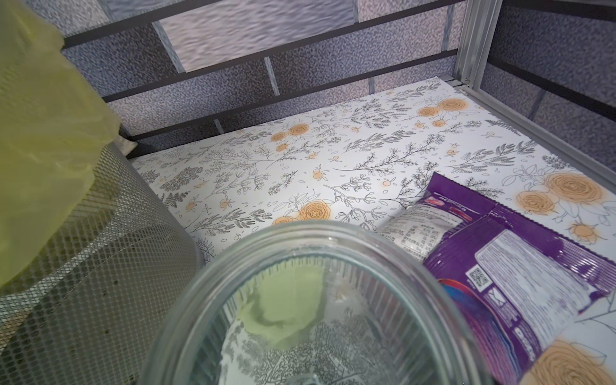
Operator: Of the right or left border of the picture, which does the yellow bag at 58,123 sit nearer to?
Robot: left
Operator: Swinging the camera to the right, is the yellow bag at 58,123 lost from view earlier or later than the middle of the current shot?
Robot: earlier
